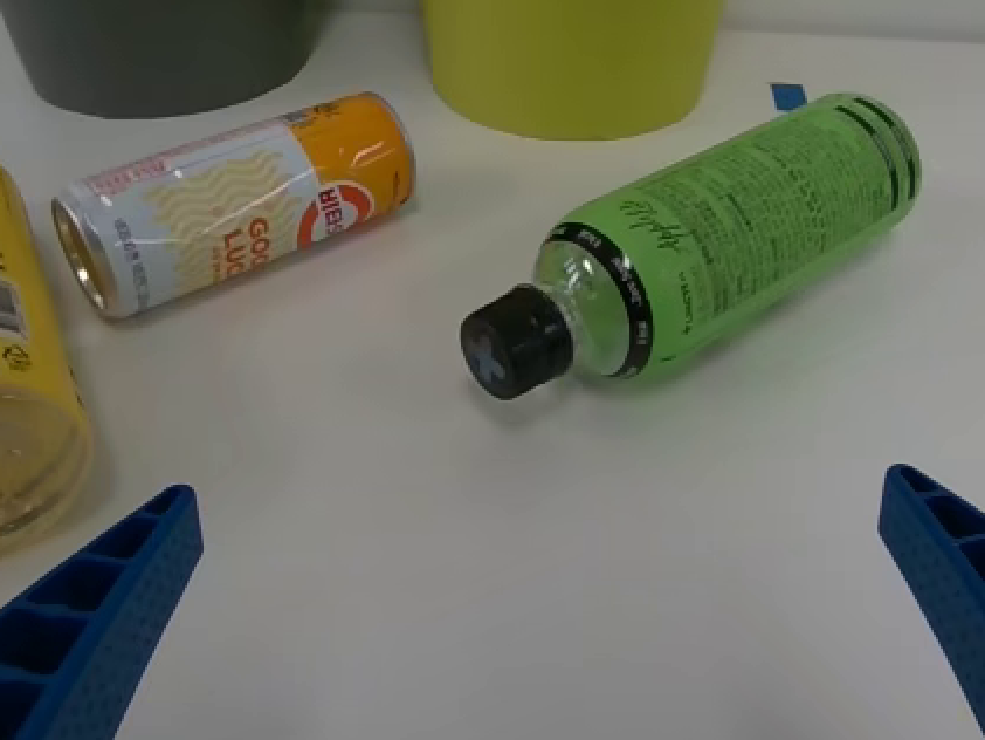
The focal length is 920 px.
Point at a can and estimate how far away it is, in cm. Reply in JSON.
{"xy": [153, 230], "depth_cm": 32.6}
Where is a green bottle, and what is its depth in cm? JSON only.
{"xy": [674, 263], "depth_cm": 29.3}
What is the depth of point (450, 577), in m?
0.258
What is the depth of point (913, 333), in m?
0.354
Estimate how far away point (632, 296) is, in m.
0.288
